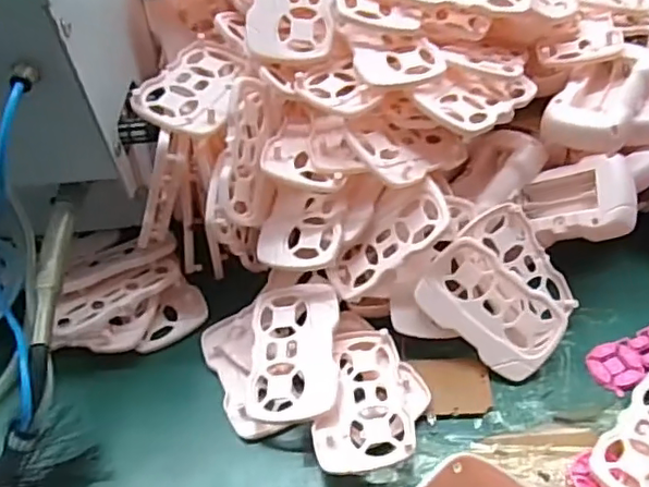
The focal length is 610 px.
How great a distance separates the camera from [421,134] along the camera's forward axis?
15.56 inches

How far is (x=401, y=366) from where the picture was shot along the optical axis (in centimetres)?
36.9

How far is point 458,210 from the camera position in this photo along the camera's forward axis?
1.258ft

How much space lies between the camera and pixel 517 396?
0.362 m

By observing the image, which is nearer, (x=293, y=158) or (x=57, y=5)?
(x=57, y=5)

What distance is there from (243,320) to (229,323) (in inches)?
0.41

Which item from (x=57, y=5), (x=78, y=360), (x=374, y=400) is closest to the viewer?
(x=57, y=5)

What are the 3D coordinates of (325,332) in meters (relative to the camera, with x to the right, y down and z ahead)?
(0.001, 0.054, 0.371)

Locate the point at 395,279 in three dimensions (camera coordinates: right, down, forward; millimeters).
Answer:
(45, 23, 383)

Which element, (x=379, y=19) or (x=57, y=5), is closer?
(x=57, y=5)

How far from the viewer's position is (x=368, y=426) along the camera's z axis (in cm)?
34.1

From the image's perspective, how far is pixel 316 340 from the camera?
1.210 ft

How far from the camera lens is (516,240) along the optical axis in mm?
383

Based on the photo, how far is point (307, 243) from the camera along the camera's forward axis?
0.380 meters

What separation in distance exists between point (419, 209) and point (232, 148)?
0.117m

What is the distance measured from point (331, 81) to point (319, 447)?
0.218 m

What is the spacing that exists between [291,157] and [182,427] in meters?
0.175

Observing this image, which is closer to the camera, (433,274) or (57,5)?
(57,5)

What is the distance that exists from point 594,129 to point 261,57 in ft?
0.689

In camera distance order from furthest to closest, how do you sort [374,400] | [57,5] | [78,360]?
[78,360]
[374,400]
[57,5]

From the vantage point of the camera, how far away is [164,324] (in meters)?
0.419

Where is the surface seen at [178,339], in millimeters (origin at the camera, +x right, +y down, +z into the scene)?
(-95, 63, 409)

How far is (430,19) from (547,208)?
0.147 meters
